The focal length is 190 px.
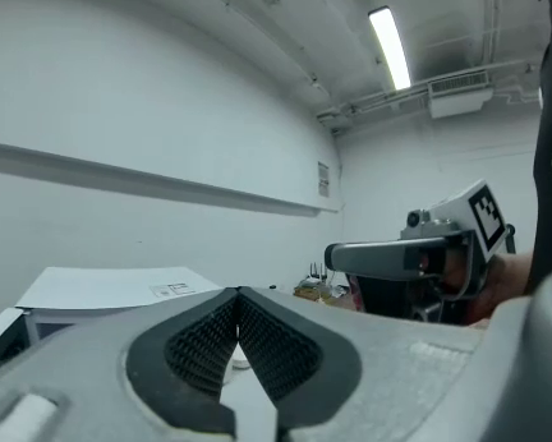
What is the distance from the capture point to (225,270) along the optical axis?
1821 mm

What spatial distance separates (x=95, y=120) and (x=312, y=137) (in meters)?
2.827

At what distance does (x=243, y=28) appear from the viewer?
1.391 metres

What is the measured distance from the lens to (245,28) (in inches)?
54.97

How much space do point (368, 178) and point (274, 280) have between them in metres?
2.442

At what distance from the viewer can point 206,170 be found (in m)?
1.468

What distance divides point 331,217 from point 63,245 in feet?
11.717

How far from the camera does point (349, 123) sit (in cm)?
331.3

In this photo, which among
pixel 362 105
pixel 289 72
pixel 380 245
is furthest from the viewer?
pixel 362 105

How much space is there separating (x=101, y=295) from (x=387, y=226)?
11.912ft

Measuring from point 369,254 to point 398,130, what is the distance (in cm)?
387.5

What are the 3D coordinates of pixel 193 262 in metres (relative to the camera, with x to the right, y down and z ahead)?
(-0.691, 0.371, 1.551)

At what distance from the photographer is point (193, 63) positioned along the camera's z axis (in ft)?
4.206

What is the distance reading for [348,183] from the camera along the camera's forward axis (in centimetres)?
358.9

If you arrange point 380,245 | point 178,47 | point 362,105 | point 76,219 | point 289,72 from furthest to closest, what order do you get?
point 362,105 → point 289,72 → point 178,47 → point 76,219 → point 380,245

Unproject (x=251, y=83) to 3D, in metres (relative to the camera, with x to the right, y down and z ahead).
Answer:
(-0.238, -1.561, 1.857)

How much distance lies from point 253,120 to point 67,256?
2.039 metres

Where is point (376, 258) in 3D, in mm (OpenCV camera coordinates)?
(83, 32, 157)

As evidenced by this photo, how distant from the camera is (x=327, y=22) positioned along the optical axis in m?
1.485

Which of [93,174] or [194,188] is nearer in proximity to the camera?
[93,174]

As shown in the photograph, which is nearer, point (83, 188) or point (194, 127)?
point (83, 188)

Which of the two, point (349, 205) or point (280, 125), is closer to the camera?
point (280, 125)

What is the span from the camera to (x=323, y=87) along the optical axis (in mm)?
2294
